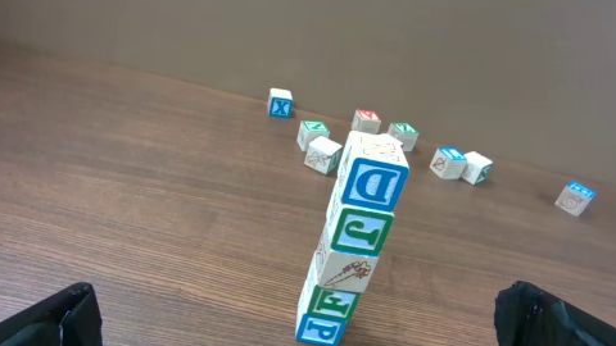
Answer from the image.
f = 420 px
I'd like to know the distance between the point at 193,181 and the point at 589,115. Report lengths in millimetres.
Around 555 millimetres.
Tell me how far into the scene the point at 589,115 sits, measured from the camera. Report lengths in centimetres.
Approximately 59.2 centimetres.
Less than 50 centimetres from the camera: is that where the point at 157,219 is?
Yes.
